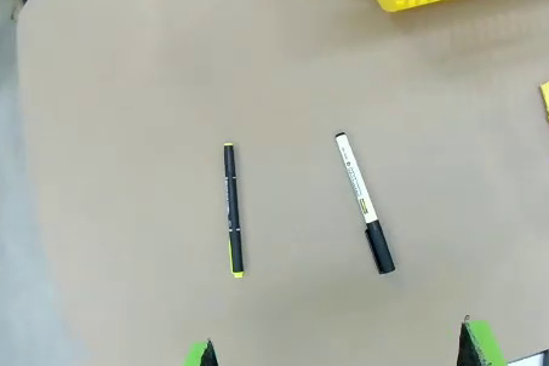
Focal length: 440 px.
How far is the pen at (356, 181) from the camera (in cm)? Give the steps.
Actual size ≈ 13.7 cm
Endpoints: (340, 132), (387, 271)
Apparent size = √((387 − 340)² + (271 − 132)²) = 147 px
Depth = focal length × actual size / apparent size = 440 × 13.7 / 147 = 41.0 cm
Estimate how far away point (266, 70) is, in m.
0.424
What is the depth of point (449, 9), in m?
0.385
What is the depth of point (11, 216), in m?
1.572
